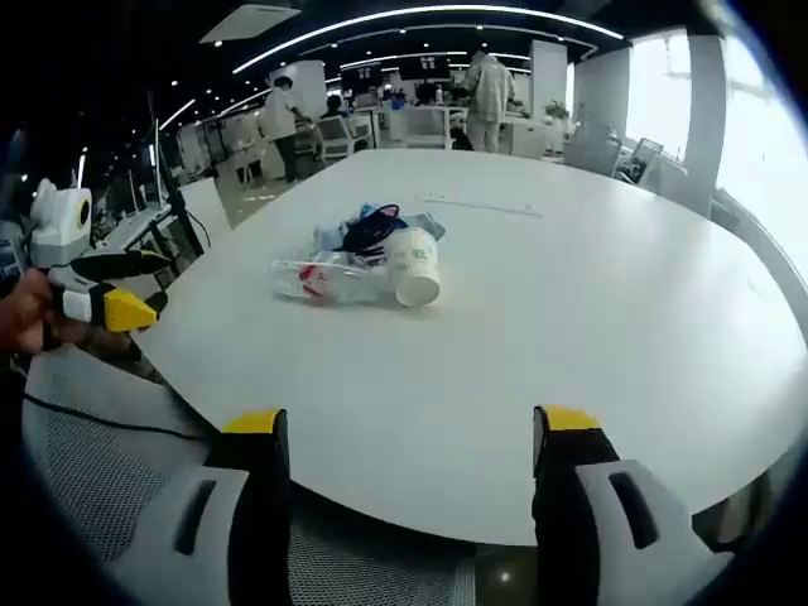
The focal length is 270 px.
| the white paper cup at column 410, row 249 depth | 12.6 inches. |
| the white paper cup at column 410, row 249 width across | 2.2 inches. |
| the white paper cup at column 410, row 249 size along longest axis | 3.9 inches. |
